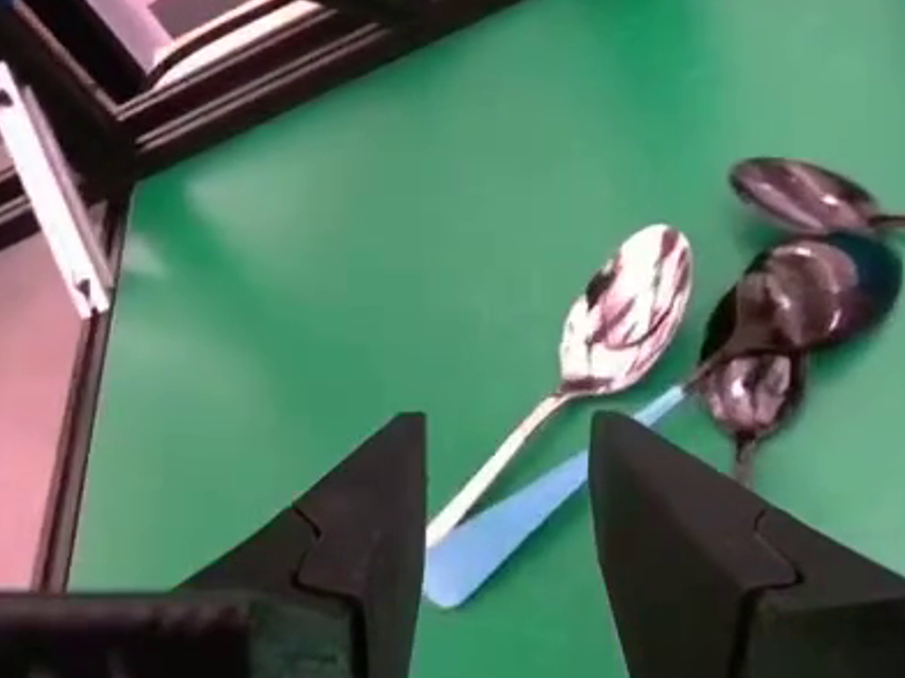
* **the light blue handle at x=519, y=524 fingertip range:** 149 mm
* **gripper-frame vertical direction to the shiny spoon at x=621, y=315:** down
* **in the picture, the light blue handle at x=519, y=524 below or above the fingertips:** below
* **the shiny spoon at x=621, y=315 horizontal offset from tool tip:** 55 mm right
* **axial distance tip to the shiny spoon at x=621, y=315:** 150 mm
